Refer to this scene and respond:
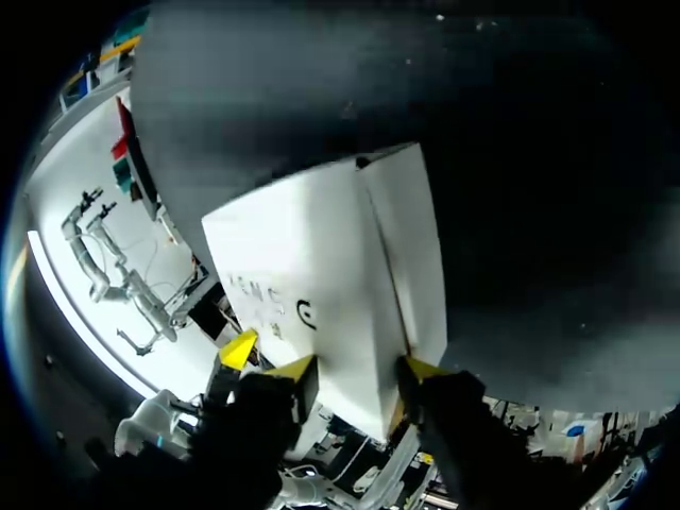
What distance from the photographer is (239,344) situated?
0.537 feet

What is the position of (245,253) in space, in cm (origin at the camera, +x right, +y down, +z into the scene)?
(-6.7, -1.2, 12.5)

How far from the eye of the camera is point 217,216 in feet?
0.471

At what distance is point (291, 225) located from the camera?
0.084m

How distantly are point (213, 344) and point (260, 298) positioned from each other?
3474 mm

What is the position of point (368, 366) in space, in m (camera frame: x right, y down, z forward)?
(0.006, 0.041, 0.091)

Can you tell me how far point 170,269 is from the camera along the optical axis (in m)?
2.198

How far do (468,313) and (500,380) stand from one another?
0.310ft

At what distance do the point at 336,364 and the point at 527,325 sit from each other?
112 millimetres

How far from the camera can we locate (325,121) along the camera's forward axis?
8.9 centimetres

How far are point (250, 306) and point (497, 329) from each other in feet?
0.586

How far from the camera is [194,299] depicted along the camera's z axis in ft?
4.796

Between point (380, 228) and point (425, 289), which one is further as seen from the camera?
point (425, 289)

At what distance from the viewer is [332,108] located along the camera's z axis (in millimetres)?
82

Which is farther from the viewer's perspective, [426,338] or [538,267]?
[426,338]

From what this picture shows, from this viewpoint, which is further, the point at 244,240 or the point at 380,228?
the point at 244,240

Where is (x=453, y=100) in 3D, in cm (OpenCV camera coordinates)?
(3.5, -6.1, 5.6)

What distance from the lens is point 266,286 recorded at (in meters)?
0.122

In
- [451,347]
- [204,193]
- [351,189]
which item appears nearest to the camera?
[351,189]

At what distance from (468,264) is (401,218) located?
2.03 inches

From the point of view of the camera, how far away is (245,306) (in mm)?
169

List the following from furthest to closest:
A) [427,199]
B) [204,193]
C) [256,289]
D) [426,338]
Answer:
1. [204,193]
2. [256,289]
3. [426,338]
4. [427,199]

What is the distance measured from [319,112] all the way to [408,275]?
3.44 inches
